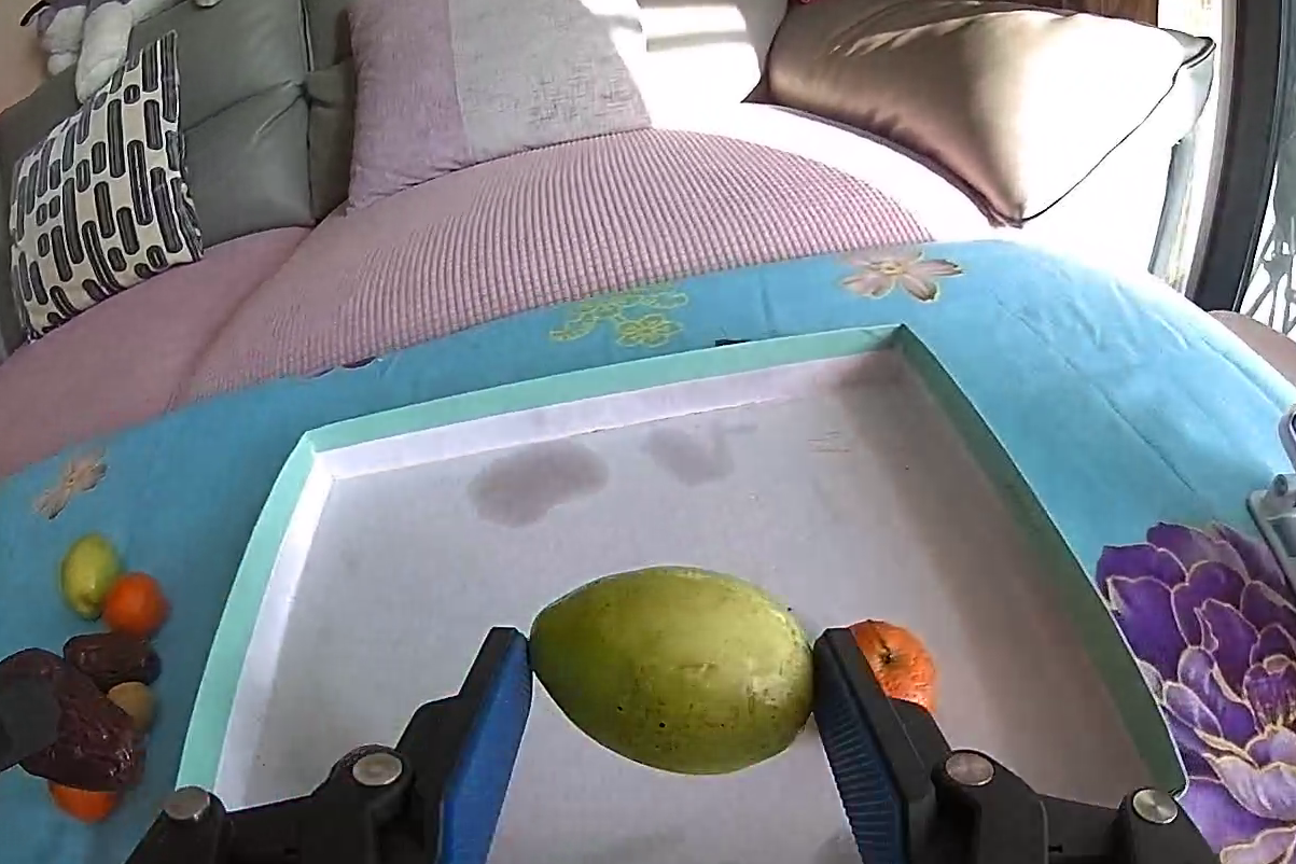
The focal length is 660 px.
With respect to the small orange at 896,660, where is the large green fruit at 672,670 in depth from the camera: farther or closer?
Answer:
closer
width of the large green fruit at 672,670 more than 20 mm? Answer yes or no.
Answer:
Yes
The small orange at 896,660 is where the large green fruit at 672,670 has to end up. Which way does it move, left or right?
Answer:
right
